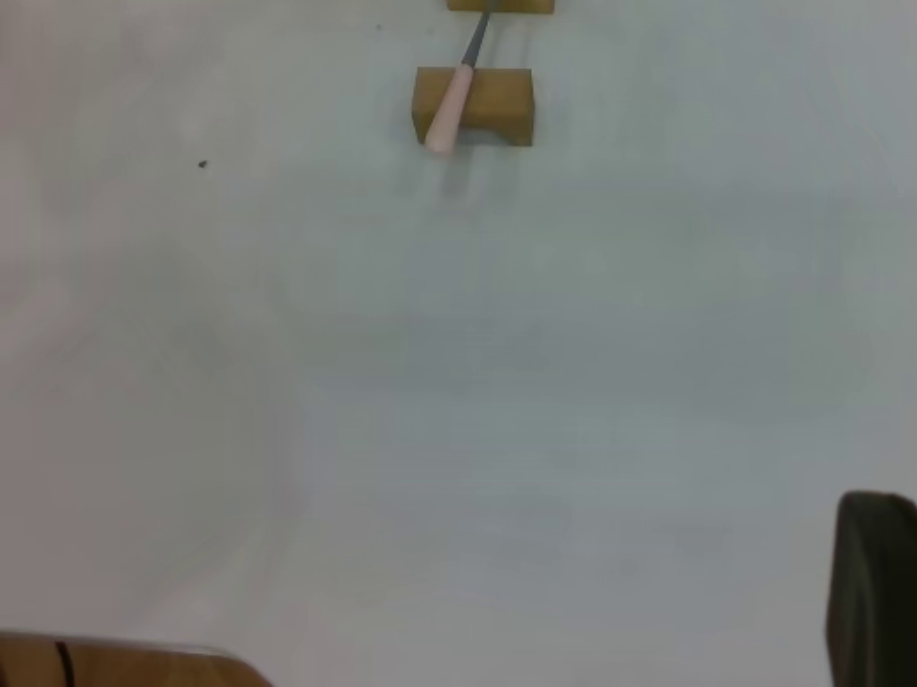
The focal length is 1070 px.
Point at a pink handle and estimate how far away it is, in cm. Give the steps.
Position in the image: (444, 131)
Edges: (437, 151), (465, 64)
Apparent size = sqrt((465 - 437)^2 + (151 - 64)^2) = 91 px
Physical size ≈ 5.0 cm
Depth = focal length * physical size / apparent size = 1070 * 5.0 / 91 = 58.8 cm
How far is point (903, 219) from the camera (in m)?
0.55
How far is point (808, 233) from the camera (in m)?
0.55
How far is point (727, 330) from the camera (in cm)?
52.3
